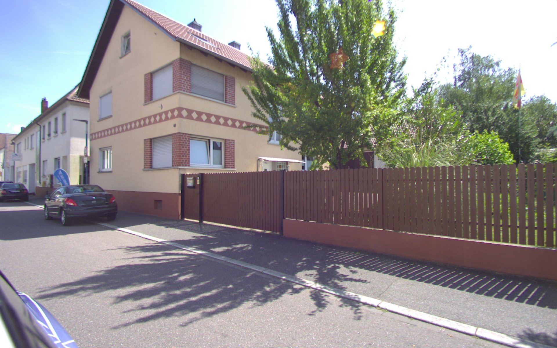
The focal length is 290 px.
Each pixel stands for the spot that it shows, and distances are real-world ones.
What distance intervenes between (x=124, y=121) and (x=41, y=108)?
28.1 meters

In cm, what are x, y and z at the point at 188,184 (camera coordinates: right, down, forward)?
(-302, 39, 1024)

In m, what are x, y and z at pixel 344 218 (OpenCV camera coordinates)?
(1.87, 1.17, 7.64)

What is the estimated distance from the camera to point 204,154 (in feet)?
39.9

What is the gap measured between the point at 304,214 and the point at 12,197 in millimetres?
25577

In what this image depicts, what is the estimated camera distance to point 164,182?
11.5 meters

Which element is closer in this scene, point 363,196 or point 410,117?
point 410,117

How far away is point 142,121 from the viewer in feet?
42.0

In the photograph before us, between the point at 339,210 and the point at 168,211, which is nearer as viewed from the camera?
the point at 339,210

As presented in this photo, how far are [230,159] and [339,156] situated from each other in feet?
21.7

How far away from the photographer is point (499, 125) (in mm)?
17992

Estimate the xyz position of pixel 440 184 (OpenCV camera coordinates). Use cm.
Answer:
(287, 19, 501)

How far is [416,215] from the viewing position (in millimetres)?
5338

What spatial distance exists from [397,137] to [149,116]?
10.3 metres

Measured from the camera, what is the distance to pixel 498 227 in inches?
178

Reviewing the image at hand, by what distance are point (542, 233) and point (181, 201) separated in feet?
32.0

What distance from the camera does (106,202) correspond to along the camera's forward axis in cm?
1058

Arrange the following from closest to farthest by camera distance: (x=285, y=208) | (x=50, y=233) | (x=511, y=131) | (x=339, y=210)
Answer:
(x=339, y=210)
(x=285, y=208)
(x=50, y=233)
(x=511, y=131)

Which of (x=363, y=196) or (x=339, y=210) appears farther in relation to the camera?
(x=339, y=210)

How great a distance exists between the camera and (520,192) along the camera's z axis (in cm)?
435

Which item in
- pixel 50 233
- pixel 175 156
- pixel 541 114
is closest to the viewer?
pixel 50 233

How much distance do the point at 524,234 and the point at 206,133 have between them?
10271 millimetres

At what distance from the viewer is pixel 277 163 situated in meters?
15.5
